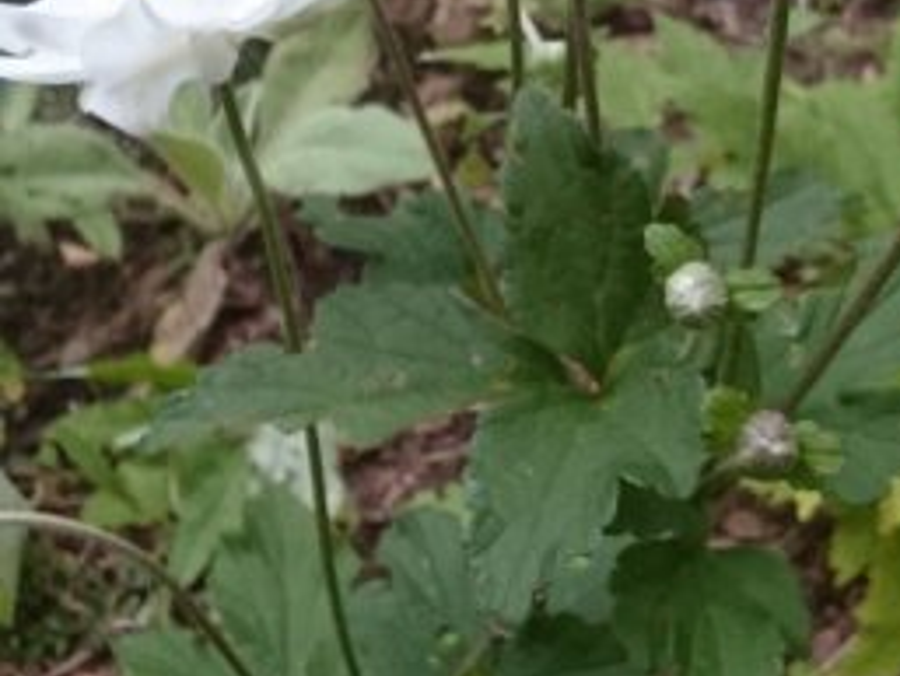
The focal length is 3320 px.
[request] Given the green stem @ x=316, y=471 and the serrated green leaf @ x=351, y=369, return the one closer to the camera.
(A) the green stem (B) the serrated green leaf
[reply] B
